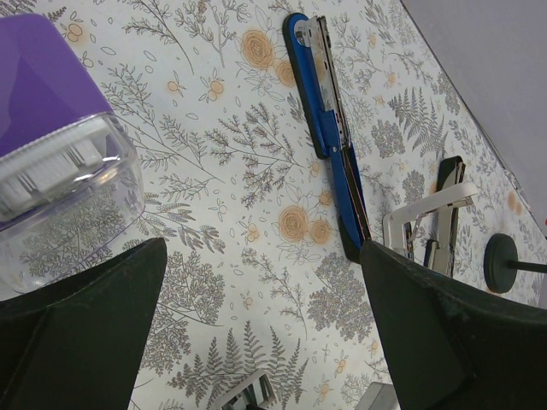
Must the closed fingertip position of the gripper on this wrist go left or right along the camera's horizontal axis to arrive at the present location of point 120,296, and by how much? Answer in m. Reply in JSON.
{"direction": "left", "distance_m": 0.044}

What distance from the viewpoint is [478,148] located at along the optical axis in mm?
602

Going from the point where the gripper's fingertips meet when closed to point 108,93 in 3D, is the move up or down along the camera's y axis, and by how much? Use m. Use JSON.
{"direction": "up", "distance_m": 0.107}

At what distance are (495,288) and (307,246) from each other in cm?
47.0

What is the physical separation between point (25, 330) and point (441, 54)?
628mm

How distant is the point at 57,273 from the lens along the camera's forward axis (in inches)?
8.90

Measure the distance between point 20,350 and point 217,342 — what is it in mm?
266

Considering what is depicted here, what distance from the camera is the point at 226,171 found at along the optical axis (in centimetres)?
31.5

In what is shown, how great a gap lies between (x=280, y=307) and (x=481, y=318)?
0.296 metres

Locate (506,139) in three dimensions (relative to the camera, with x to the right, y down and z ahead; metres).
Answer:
(0.460, -0.132, 0.637)

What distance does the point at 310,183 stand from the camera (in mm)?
375

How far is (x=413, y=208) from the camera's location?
40.5 centimetres

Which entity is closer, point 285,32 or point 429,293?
point 429,293

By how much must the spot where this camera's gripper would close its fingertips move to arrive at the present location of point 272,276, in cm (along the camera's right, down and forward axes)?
(0.7, 5.2, 19.6)

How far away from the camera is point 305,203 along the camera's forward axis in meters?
0.370

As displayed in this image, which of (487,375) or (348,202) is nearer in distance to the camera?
(487,375)

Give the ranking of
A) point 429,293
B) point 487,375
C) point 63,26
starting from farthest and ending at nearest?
point 63,26
point 429,293
point 487,375

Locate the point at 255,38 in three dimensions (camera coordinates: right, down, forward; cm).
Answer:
(-1.2, -17.1, 33.4)

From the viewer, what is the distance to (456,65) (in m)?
0.545

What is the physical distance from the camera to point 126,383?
109mm

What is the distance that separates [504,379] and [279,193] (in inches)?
11.55

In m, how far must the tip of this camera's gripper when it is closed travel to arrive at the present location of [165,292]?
0.167

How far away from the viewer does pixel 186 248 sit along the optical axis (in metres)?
0.293

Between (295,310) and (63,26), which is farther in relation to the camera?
(295,310)

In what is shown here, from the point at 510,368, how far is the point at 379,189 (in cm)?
39.9

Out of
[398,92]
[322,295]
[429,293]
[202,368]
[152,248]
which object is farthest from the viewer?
[398,92]

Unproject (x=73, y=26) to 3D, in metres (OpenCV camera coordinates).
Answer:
(-0.143, -0.134, 0.245)
